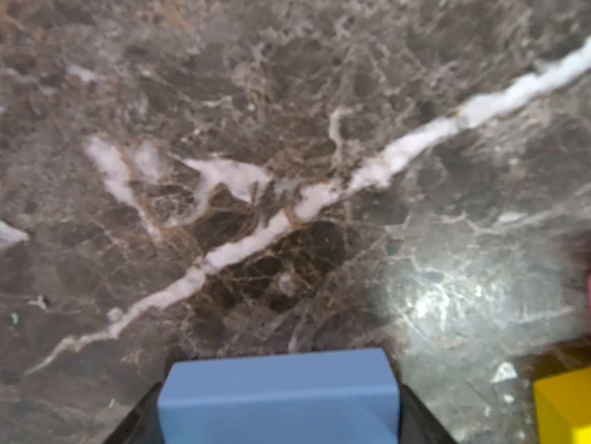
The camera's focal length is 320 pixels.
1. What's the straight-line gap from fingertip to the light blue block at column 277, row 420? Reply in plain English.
Distance from the fingertips to the light blue block at column 277, row 420: 0.018 metres.
